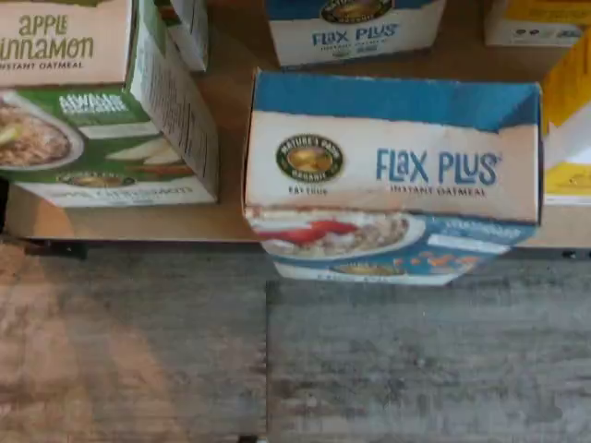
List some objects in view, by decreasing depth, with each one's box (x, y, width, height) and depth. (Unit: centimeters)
1. yellow box: [485, 0, 106, 47]; 42.5 cm
2. blue oatmeal box: [266, 0, 179, 66]; 40.7 cm
3. yellow box: [542, 31, 49, 174]; 30.3 cm
4. green oatmeal box: [0, 0, 219, 207]; 26.2 cm
5. blue oatmeal box: [244, 72, 298, 213]; 24.2 cm

